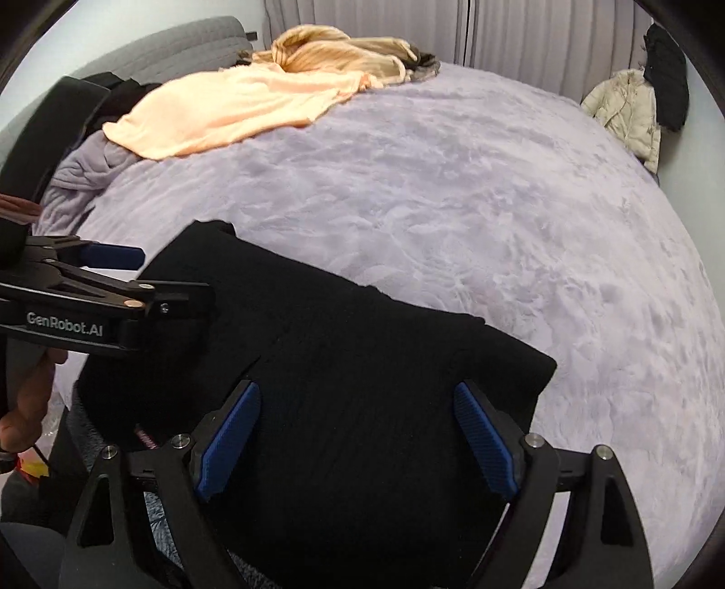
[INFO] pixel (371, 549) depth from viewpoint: 8.3 cm
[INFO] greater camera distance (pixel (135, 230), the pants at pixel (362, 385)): Pixel (135, 230)
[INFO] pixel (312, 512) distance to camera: 9.2 cm
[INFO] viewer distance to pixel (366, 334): 13.3 cm
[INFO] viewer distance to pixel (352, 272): 22.1 cm
